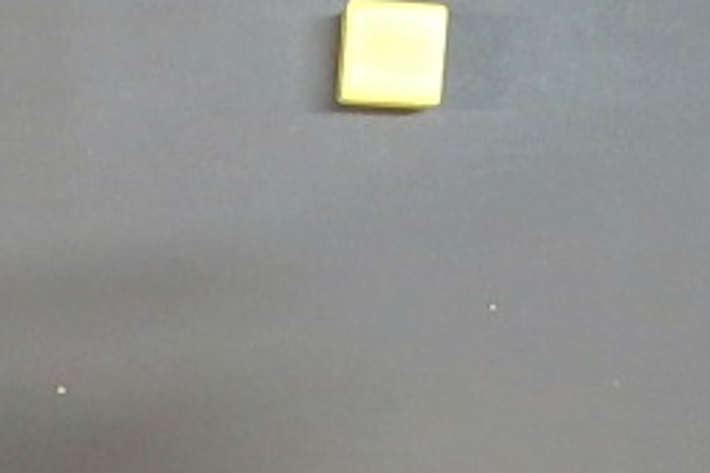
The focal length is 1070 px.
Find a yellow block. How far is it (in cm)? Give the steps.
Location: (392, 42)
Endpoints: (389, 105), (396, 1)
Apparent size = √((396 - 389)² + (105 - 1)²) = 104 px
Real size ≈ 5.1 cm
Distance = focal length · real size / apparent size = 1070 · 5.1 / 104 = 52.5 cm
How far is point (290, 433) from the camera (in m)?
0.606
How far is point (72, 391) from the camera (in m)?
0.607
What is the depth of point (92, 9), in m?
0.573
